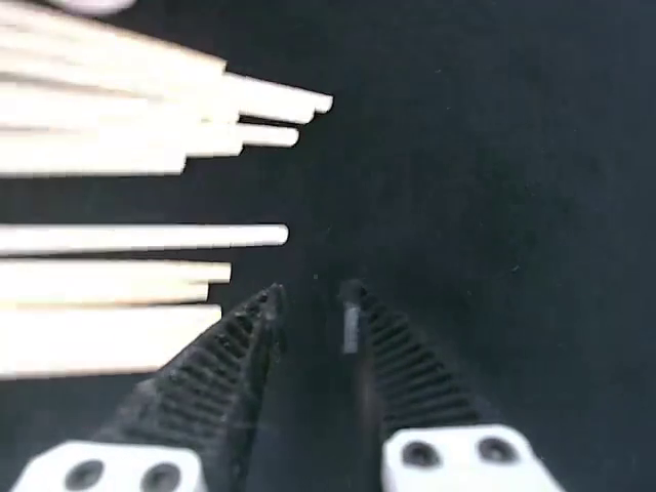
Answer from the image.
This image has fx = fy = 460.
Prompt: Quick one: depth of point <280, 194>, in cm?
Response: Depth: 16.6 cm.

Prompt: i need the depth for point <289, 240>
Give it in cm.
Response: About 16.5 cm from the camera.

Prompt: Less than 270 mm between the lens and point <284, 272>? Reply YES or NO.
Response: YES

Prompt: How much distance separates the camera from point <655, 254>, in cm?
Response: Roughly 20.6 cm from the viewpoint.

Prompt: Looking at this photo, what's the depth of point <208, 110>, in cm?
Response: That's 16.1 cm.

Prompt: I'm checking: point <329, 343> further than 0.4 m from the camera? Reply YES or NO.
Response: NO

